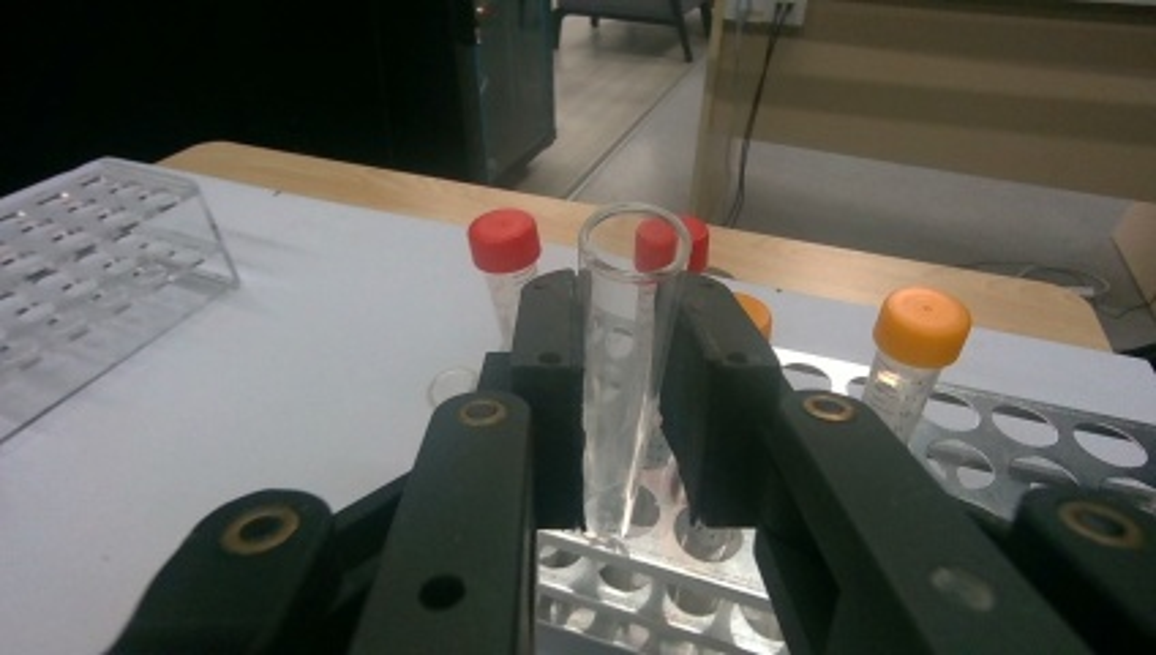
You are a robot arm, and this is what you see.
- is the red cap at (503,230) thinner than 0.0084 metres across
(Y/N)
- N
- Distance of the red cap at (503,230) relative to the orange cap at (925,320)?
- approx 0.115 metres
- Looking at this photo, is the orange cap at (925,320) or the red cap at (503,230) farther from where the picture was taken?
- It would be the red cap.
